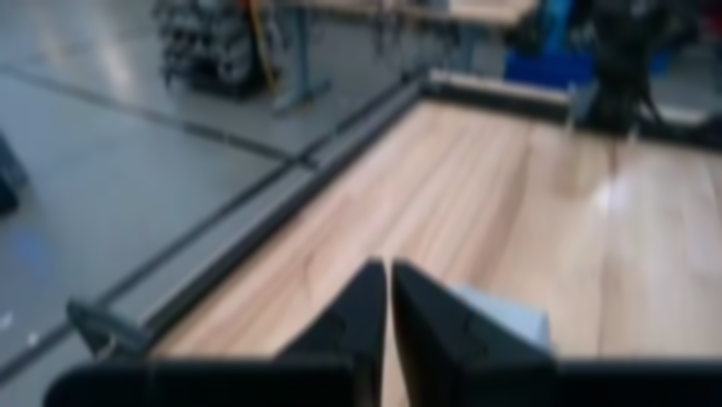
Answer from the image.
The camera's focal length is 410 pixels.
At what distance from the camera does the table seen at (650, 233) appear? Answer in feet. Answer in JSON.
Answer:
{"value_ft": 1.8}
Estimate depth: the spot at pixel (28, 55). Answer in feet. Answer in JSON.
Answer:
{"value_ft": 12.9}
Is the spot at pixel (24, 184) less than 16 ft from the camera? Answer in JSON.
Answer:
{"value": true}
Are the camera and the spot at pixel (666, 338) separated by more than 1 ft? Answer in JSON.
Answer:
{"value": true}
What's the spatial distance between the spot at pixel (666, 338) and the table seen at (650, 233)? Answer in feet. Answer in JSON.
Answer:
{"value_ft": 0.6}
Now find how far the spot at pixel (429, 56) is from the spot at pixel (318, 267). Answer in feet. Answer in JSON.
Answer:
{"value_ft": 9.6}
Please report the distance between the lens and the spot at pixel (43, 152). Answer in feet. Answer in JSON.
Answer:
{"value_ft": 8.9}
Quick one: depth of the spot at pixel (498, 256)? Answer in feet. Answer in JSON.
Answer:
{"value_ft": 1.7}
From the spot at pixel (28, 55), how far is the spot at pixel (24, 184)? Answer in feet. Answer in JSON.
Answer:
{"value_ft": 7.9}
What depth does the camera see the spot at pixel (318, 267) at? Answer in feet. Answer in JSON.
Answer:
{"value_ft": 1.6}
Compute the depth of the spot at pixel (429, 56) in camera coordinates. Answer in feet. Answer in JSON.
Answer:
{"value_ft": 10.2}
